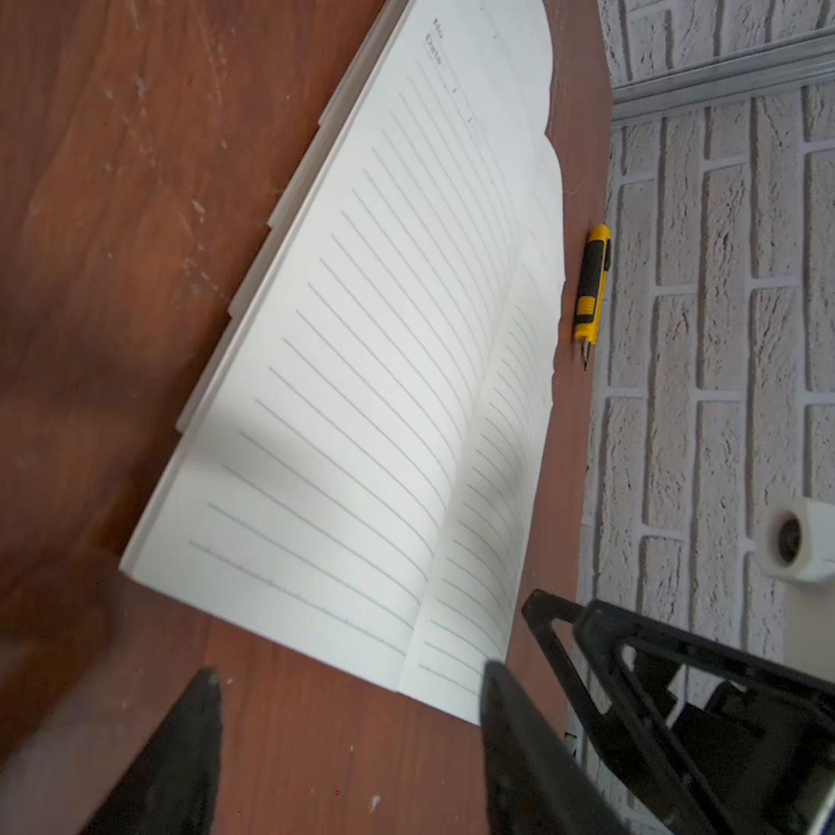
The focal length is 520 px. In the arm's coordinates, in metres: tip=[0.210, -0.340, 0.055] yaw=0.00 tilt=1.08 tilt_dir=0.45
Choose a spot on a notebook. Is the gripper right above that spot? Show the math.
Notebook: pixel (388, 390)
Spot straight below the gripper: (196, 620)
Error right in the picture ~ 0.070 m
Error up in the picture ~ 0.043 m
Picture right, in the arm's axes = (cos(yaw), sin(yaw)) = (cos(0.00), sin(0.00)) = (1.000, 0.000)
Picture up, in the arm's axes = (-sin(yaw), cos(yaw)) = (0.000, 1.000)
Move = error right * picture right + error up * picture up = 0.070 * (1.000, 0.000) + 0.043 * (0.000, 1.000) = (0.070, 0.043) m
Goal = tip + move = (0.210, -0.340) + (0.070, 0.043) = (0.280, -0.297) m
Length of the move = sqrt(0.070**2 + 0.043**2) = 0.082 m
Lined up (within 0.02 m)? 0.082 >= 0.02, so no
